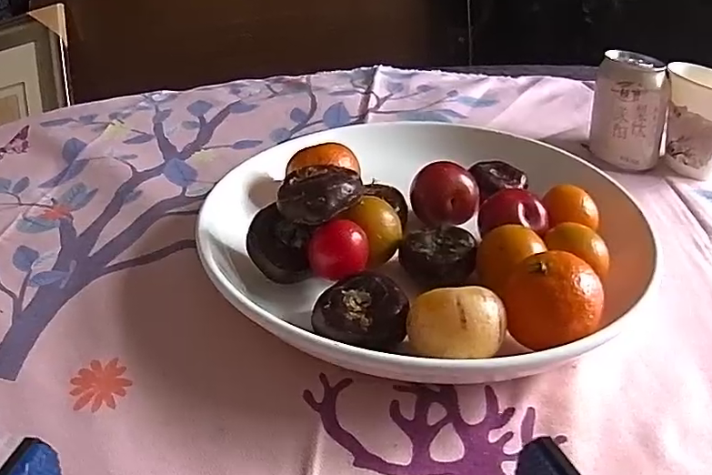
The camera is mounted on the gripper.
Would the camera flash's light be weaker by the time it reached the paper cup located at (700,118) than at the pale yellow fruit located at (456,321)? yes
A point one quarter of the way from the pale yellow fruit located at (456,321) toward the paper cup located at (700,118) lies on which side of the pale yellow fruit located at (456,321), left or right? right
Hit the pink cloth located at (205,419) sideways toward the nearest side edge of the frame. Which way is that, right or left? left
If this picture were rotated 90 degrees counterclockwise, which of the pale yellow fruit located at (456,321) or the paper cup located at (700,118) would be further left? the paper cup
